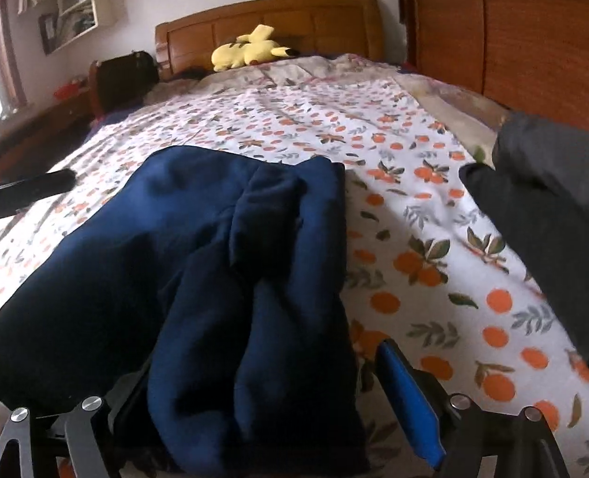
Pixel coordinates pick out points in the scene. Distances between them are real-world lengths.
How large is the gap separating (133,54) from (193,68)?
41.8 centimetres

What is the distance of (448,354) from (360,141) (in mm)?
386

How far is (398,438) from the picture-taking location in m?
0.095

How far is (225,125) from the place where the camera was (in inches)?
25.16

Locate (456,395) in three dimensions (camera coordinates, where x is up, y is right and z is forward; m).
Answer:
(-0.046, 0.050, 0.068)

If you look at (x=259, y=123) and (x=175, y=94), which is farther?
(x=175, y=94)

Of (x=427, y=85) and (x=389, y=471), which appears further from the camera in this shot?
(x=427, y=85)

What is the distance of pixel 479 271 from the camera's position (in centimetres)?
19.4

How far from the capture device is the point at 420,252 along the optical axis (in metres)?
0.232

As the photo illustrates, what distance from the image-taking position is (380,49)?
153.4 centimetres

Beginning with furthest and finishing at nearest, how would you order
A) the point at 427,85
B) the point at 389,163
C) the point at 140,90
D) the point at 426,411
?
1. the point at 140,90
2. the point at 427,85
3. the point at 389,163
4. the point at 426,411

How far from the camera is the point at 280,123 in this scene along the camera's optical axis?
0.568 m

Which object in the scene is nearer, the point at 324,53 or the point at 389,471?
the point at 389,471

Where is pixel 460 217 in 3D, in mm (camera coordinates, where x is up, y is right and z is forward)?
(26, 173, 264)

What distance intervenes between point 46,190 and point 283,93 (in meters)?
0.862

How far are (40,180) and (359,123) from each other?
50.2cm

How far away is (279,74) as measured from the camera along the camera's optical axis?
4.256 feet

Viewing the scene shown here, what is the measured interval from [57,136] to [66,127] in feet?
0.321

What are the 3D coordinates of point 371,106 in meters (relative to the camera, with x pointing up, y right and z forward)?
(0.330, 0.190, 0.637)

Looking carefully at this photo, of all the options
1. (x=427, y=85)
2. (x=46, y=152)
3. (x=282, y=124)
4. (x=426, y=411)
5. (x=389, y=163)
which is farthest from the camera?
(x=46, y=152)

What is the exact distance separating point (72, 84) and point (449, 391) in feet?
8.477

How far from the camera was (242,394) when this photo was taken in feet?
0.267

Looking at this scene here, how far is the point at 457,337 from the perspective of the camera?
154 mm
